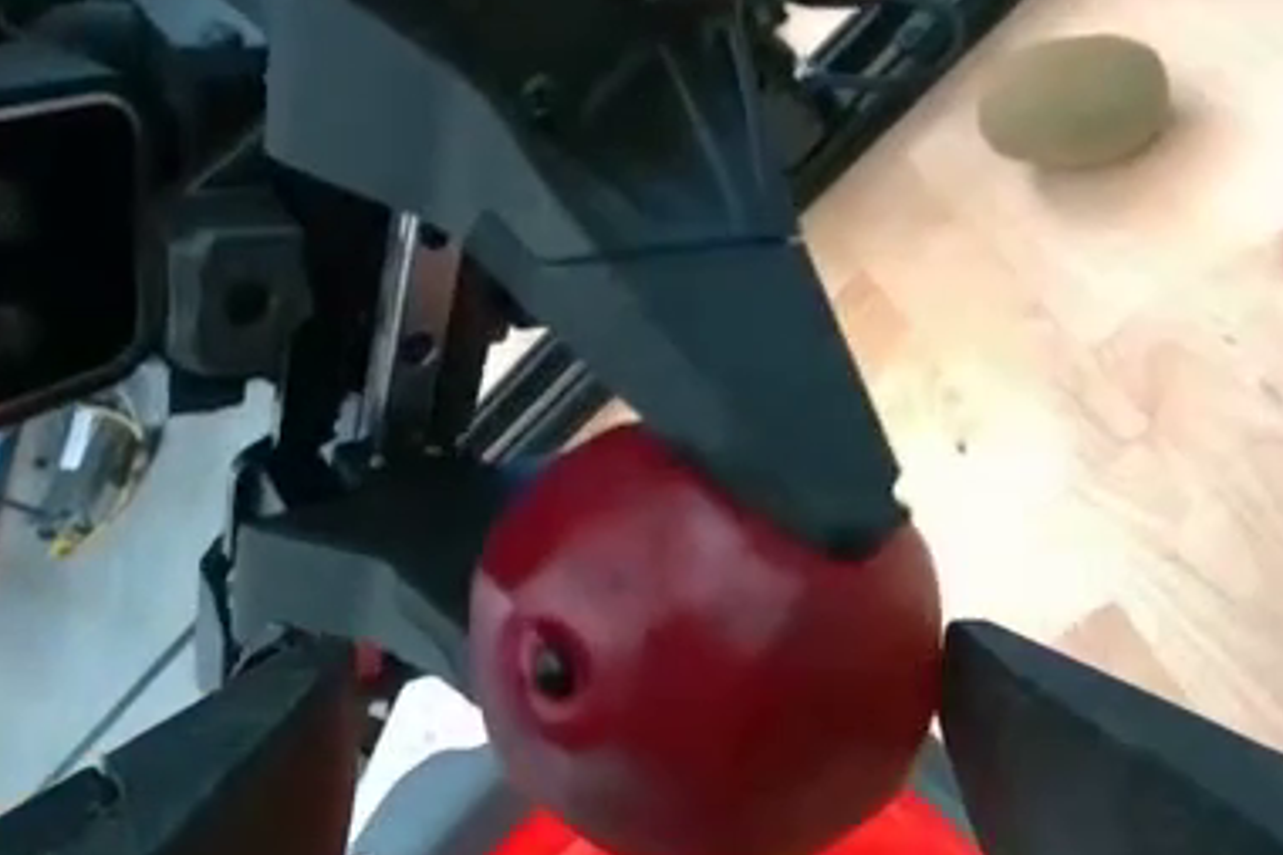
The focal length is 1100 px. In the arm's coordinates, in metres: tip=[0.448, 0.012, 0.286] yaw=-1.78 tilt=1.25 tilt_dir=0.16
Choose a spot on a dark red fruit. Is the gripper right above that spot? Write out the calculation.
Dark red fruit: pixel (707, 664)
Where the gripper would land: (646, 661)
Gap right in the image ≈ 0.013 m
Gap up in the image ≈ -0.009 m
Image right, in the arm's axes = (cos(yaw), sin(yaw)) = (cos(-1.78), sin(-1.78)) = (-0.208, -0.978)
Image up, in the arm's axes = (-sin(yaw), cos(yaw)) = (0.978, -0.208)
Move = gap right × image right + gap up × image up = 0.013 × (-0.208, -0.978) + (-0.009) × (0.978, -0.208) = (-0.012, -0.011) m
Goal = tip + move = (0.448, 0.012) + (-0.012, -0.011) = (0.436, 0.001) m
Length of the move = √((-0.012)² + (-0.011)²) = 0.016 m
Lined up (within 0.02 m)? 0.016 < 0.02, so yes
